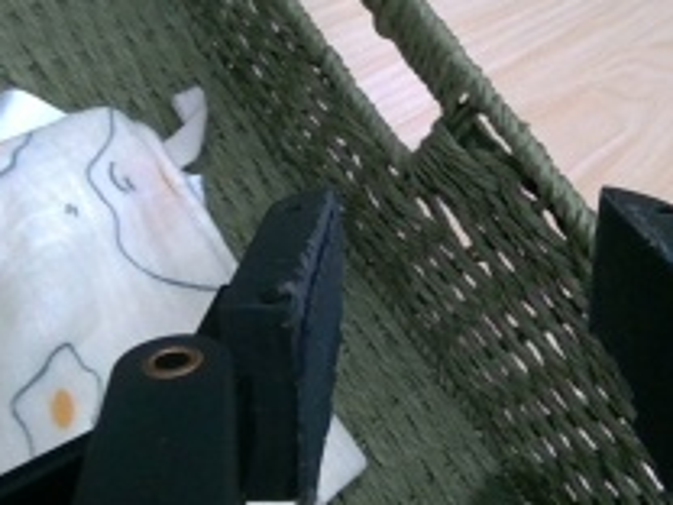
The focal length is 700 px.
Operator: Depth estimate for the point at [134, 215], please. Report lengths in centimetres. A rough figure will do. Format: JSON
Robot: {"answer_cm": 23}
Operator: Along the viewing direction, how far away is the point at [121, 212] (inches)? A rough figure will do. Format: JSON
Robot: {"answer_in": 9}
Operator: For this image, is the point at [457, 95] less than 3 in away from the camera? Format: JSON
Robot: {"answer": false}
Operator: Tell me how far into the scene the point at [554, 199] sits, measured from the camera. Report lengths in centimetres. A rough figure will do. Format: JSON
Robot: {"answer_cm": 16}
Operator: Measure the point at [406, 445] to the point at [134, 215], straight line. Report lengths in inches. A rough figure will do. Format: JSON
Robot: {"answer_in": 5}
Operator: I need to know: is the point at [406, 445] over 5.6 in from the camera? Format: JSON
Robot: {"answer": true}
